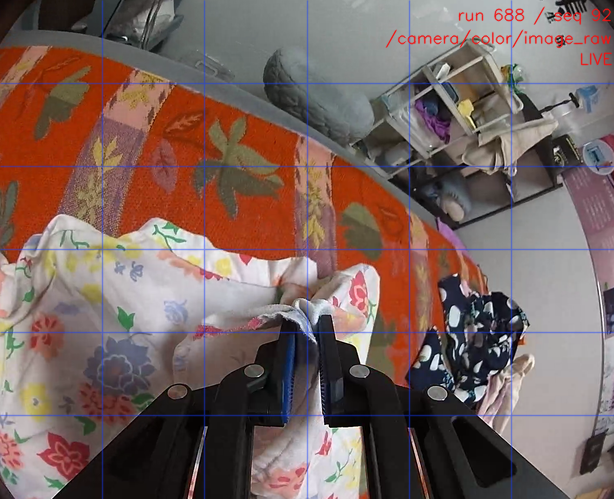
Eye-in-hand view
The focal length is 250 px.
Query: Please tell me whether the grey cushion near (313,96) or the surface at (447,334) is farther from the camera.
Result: the grey cushion near (313,96)
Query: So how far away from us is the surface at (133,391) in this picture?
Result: approx. 132 millimetres
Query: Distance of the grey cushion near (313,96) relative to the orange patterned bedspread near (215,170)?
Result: approx. 407 millimetres
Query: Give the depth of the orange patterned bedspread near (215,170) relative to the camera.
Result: approx. 253 millimetres
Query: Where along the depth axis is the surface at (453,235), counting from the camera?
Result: approx. 610 millimetres
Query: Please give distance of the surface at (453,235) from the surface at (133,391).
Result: approx. 727 millimetres
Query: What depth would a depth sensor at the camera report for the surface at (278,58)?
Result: approx. 505 millimetres
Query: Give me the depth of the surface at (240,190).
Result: approx. 266 millimetres
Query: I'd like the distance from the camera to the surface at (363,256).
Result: approx. 357 millimetres
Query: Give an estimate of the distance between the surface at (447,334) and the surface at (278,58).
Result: approx. 749 millimetres
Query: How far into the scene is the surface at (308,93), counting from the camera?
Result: approx. 520 millimetres
